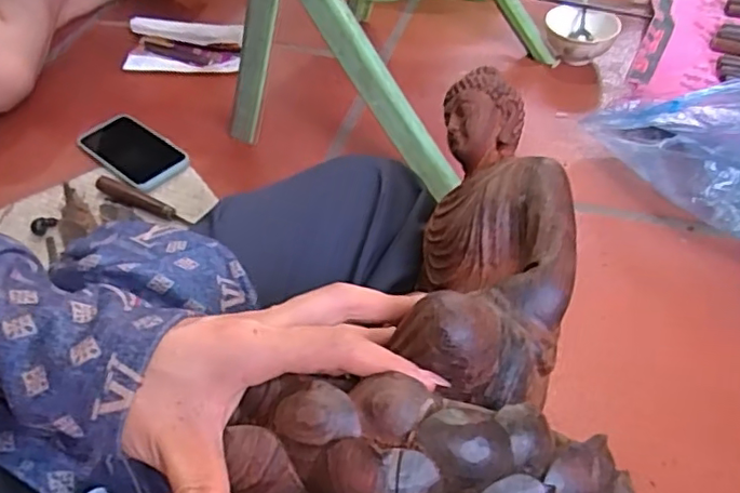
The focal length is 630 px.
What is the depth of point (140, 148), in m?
0.827
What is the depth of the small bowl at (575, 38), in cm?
94.7
